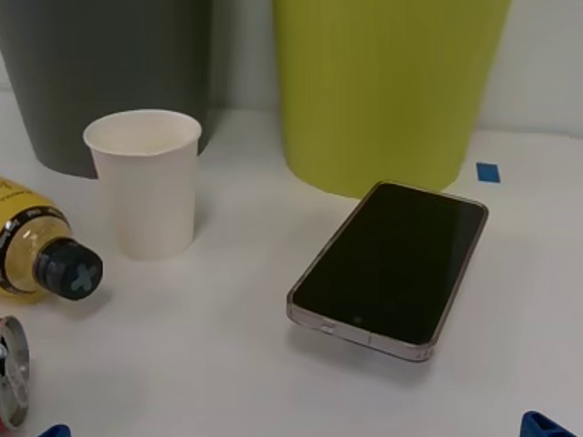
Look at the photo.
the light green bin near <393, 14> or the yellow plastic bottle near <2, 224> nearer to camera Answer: The yellow plastic bottle
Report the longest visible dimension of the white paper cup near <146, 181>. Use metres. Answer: 0.100 m
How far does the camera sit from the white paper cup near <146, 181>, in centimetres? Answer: 36.1 cm
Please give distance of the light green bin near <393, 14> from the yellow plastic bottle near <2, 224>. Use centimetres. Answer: 27.4 cm
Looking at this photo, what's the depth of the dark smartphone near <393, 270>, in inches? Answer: 13.2 in
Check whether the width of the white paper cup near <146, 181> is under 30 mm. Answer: No
